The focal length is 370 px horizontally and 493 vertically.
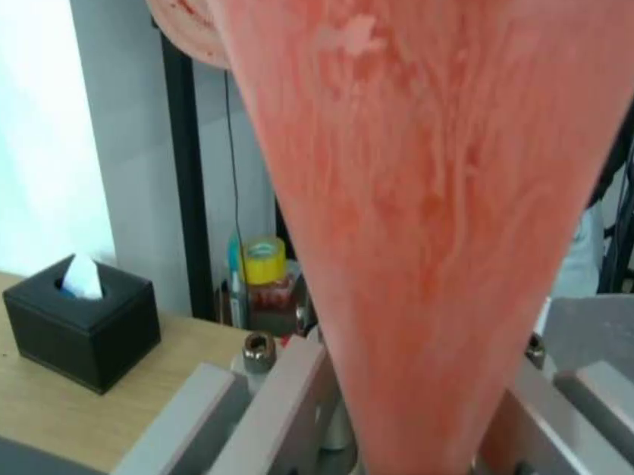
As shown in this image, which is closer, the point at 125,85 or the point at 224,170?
the point at 125,85

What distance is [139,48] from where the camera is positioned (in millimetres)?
750

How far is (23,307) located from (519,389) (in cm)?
73.1

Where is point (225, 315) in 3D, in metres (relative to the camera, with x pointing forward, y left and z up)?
(1.006, 0.245, -0.158)

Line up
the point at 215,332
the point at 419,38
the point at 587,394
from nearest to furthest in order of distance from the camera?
the point at 419,38 < the point at 587,394 < the point at 215,332

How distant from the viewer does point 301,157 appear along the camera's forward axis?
0.05 metres

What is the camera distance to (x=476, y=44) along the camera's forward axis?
42mm

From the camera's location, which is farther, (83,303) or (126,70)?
(126,70)

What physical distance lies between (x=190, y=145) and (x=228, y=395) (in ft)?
2.52

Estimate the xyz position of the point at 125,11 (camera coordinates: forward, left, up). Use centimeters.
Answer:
(71.1, 36.2, 32.2)

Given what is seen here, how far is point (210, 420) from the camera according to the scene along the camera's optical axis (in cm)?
7.4

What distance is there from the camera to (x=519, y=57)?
4.2 cm

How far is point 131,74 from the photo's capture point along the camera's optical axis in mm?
741

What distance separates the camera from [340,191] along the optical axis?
53 millimetres

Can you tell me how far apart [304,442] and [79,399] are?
64.0 cm

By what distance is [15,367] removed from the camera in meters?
0.63

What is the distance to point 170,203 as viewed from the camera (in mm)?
880

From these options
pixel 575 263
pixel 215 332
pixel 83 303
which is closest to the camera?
pixel 83 303

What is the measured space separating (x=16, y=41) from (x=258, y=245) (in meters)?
0.55

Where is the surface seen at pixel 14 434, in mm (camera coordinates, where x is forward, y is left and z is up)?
(535, 424, -208)

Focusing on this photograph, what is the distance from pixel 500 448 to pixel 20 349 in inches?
31.32

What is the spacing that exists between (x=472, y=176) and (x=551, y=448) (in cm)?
4.3

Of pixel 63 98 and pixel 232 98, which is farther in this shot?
pixel 232 98
